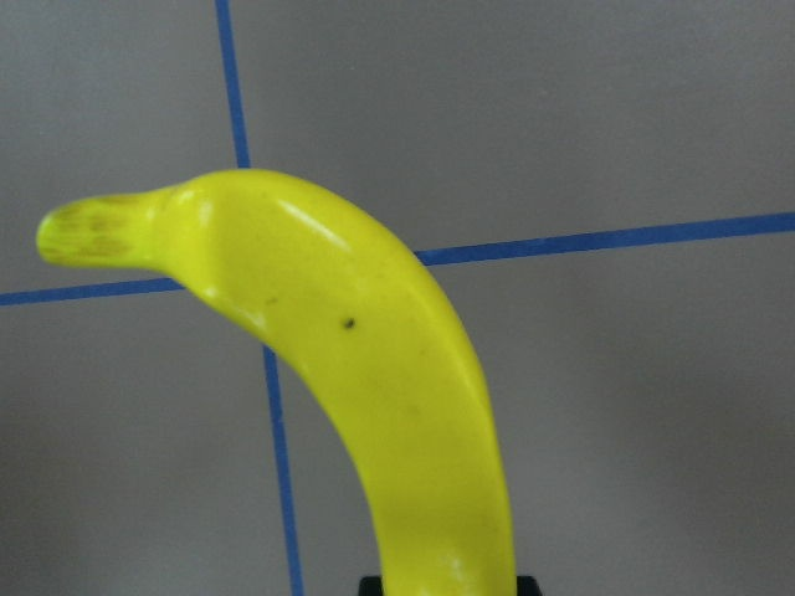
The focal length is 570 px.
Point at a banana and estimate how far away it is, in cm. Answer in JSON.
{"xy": [288, 260], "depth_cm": 12.2}
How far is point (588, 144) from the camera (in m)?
0.329
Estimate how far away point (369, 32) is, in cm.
36.2
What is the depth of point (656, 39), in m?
0.313
